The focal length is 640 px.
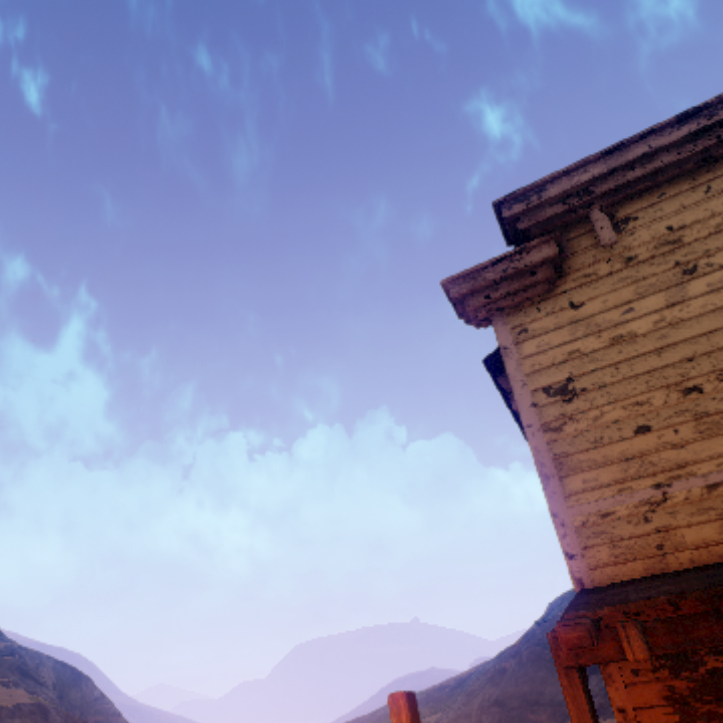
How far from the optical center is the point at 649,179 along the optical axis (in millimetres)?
8256

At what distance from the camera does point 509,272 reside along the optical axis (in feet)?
26.8

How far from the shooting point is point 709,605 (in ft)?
16.1

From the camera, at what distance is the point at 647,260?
26.1ft

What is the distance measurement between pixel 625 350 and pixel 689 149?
233 cm

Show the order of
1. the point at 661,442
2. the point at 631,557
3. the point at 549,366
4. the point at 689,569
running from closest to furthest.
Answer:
the point at 689,569 → the point at 631,557 → the point at 661,442 → the point at 549,366

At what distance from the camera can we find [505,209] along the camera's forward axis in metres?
8.60

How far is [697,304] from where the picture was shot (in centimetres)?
750

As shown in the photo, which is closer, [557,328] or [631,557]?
[631,557]

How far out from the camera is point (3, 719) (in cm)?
2843

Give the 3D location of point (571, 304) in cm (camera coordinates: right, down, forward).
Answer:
(228, -56, 803)

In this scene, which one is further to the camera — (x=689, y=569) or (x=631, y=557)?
(x=631, y=557)

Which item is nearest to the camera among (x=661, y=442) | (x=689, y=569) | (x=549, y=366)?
(x=689, y=569)

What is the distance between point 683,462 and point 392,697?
3.93m

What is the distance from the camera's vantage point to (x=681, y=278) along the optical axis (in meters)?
7.69

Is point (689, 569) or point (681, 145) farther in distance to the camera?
point (681, 145)

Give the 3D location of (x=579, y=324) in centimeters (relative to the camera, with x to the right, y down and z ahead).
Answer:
(234, -33, 789)

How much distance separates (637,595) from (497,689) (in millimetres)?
43500

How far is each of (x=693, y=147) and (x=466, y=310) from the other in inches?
110

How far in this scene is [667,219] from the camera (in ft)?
26.4

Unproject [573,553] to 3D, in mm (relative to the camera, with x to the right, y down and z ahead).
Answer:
(2072, 1980, 6714)

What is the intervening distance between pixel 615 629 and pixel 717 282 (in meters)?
4.39

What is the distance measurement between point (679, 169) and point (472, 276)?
2.35 m
